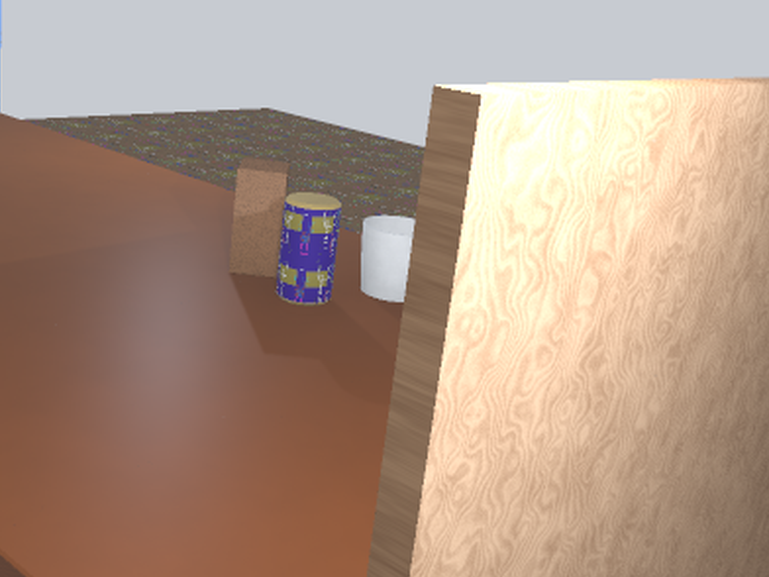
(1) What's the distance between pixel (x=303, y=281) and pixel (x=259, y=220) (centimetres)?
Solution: 11.9
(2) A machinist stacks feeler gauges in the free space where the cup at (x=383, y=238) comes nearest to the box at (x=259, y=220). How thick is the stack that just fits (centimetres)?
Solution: 10.0
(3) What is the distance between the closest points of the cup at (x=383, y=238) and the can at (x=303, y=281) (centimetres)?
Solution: 4.5
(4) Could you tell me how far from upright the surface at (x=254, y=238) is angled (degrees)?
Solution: 0
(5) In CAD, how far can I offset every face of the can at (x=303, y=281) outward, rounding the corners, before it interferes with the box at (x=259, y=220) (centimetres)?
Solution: 3.7
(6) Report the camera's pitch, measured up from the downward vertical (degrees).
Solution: 71
